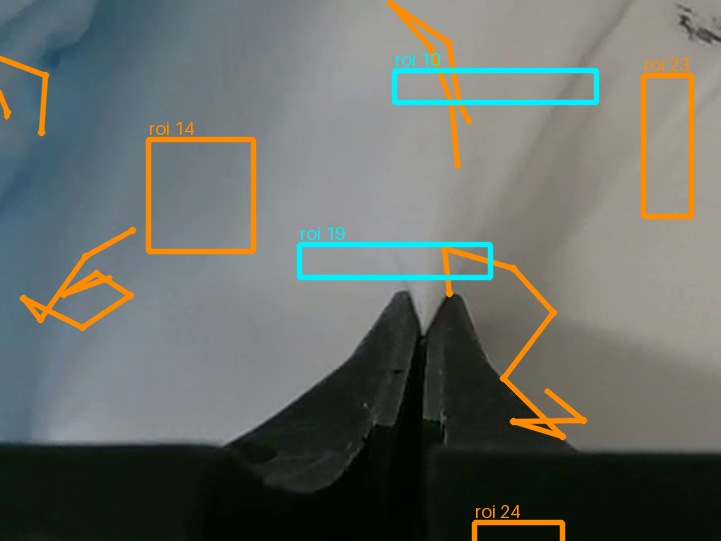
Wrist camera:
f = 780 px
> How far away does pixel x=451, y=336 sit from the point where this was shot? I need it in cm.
11.7cm.
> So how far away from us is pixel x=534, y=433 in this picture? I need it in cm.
8.2cm.
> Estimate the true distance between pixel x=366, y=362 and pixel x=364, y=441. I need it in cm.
2.7cm.
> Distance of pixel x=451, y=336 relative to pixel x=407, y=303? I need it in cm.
2.2cm.
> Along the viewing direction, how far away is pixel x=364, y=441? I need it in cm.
8.1cm.
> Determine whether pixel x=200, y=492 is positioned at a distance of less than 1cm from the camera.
Nope.
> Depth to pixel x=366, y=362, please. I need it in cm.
10.7cm.
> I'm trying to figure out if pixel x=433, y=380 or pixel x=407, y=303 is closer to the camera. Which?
Pixel x=433, y=380.
